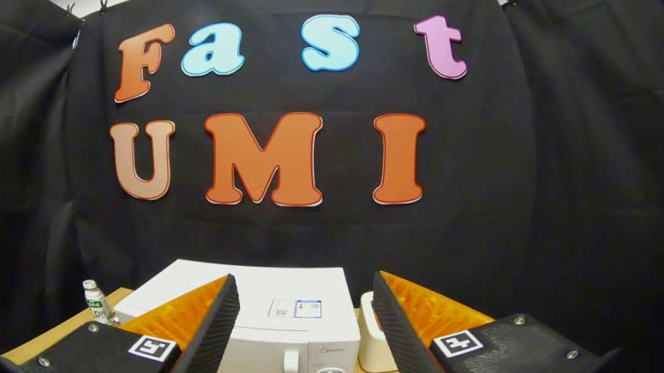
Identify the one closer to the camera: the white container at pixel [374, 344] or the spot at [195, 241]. the white container at pixel [374, 344]
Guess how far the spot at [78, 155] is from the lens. 712 mm
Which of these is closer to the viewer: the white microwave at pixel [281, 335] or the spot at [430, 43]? the white microwave at pixel [281, 335]
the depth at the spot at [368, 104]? 767 mm
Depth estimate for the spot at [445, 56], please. 775 mm
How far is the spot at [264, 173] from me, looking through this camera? 768 mm
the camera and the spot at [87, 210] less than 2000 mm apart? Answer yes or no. yes
